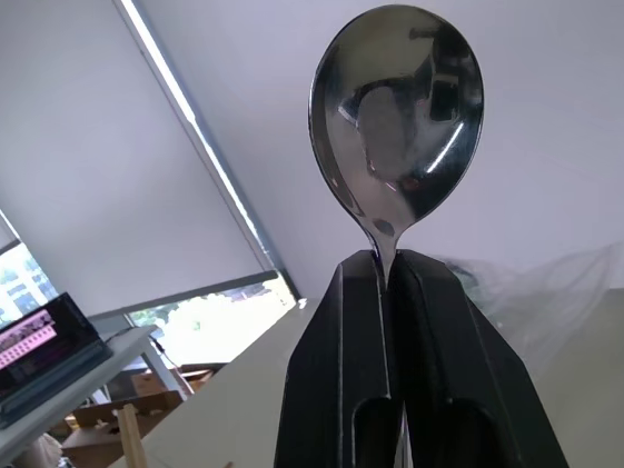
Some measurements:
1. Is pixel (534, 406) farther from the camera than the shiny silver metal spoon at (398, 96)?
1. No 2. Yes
1.
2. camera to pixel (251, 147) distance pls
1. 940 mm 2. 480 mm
1.
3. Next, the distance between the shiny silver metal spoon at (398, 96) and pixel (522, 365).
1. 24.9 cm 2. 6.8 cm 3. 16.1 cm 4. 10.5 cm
2.
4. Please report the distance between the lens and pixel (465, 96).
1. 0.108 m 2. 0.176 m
1.
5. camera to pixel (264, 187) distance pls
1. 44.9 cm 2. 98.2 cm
2.
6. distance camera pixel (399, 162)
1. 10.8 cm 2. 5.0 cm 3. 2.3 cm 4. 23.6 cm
1.
